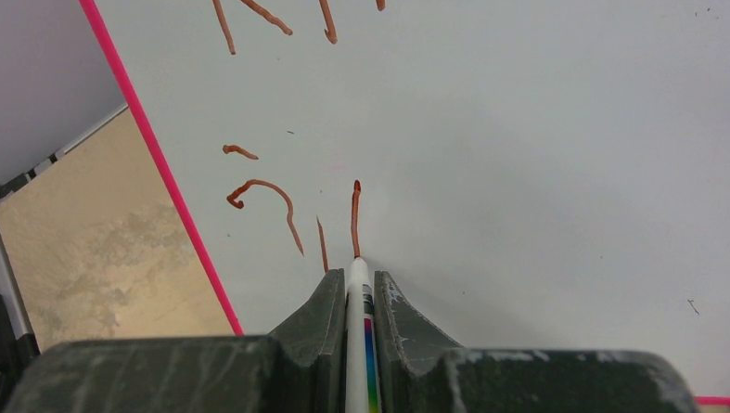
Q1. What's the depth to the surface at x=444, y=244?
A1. About 181 mm.

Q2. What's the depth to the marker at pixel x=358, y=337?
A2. About 106 mm.

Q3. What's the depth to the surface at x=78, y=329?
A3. About 340 mm.

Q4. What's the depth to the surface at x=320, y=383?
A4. About 64 mm.

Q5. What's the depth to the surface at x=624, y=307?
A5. About 185 mm.

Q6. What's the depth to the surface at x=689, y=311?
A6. About 181 mm.

